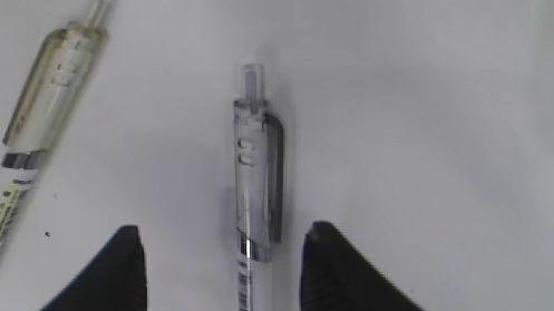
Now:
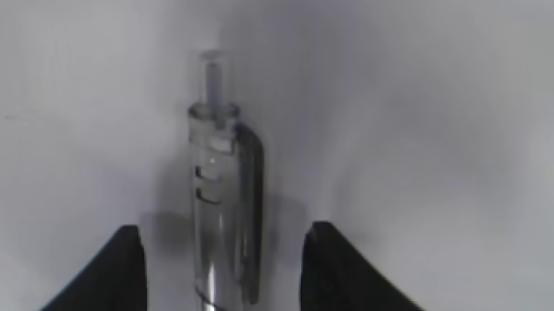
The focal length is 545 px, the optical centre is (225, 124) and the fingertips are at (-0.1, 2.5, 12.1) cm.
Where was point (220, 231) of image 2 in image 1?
[254, 185]
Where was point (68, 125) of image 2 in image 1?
[155, 116]
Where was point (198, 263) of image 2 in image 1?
[239, 209]
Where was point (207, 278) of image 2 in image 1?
[245, 219]
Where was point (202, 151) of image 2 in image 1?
[242, 128]
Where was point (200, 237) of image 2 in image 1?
[240, 190]
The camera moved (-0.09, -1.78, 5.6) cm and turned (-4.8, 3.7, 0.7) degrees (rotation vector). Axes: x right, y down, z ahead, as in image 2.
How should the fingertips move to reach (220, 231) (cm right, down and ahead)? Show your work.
In image 1: (254, 185)
Lens distortion: small
Corrected for the turn = (254, 185) rotated by (4.8, -3.7, -0.7) degrees = (219, 139)
Disparity in y = 139 − 231 = -92 px
Pixels from centre = 139 − 124 = 15 px
Depth = (focal length × move down − pixels from centre × move ahead) ÷ disparity = (545 × (-1.78) − 15 × 5.6) ÷ (-92) = (-970.1 − 84) ÷ (-92) = -1054.1 ÷ (-92) = 11.5 cm
Right of the camera = (x − centre x) × depth ÷ focal length = (220 − 225) × 11.5 ÷ 545 = -0.1 cm
Down from the camera = (y − centre y) × depth ÷ focal length = (231 − 124) × 11.5 ÷ 545 = 2.3 cm
Offset = (right, down, depth) − fingertips = (-0.1, 2.3, 11.5) − (-0.1, 2.5, 12.1) = (0.0, -0.2, -0.6) cm
If I closed now, would that point be between the fingertips? yes
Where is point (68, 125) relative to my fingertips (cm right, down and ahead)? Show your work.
In image 1: (155, 116)
Lens distortion: small
Corrected for the turn = (155, 116) rotated by (4.8, -3.7, -0.7) degrees = (118, 71)
Disparity in y = 71 − 125 = -54 px
Pixels from centre = 71 − 124 = -53 px
Depth = (focal length × move down − pixels from centre × move ahead) ÷ disparity = (545 × (-1.78) − (-53) × 5.6) ÷ (-54) = (-970.1 − (-296.8)) ÷ (-54) = -673.3 ÷ (-54) = 12.5 cm
Right of the camera = (x − centre x) × depth ÷ focal length = (68 − 225) × 12.5 ÷ 545 = -3.6 cm
Down from the camera = (y − centre y) × depth ÷ focal length = (125 − 124) × 12.5 ÷ 545 = 0.0 cm
Offset = (right, down, depth) − fingertips = (-3.6, 0.0, 12.5) − (-0.1, 2.5, 12.1) = (-3.5, -2.5, 0.4) cm
If I closed now, would that point be between the fingertips? no
